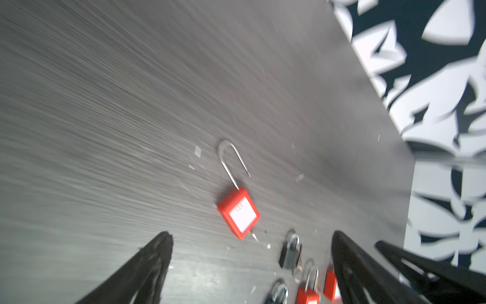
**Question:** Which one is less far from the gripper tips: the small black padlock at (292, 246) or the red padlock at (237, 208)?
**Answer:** the red padlock

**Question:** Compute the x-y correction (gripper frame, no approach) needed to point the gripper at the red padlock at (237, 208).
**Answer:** 1.3 cm left and 7.0 cm down

